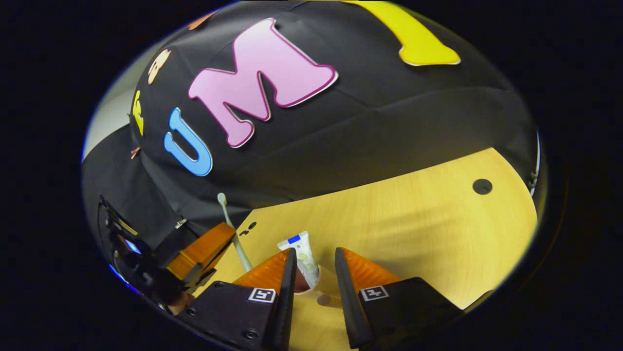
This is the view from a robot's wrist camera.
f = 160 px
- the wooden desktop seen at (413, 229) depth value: 26.5 centimetres
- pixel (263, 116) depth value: 35.8 centimetres
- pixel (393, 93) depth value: 25.8 centimetres
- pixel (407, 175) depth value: 41.5 centimetres
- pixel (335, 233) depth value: 39.5 centimetres
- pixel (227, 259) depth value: 54.8 centimetres
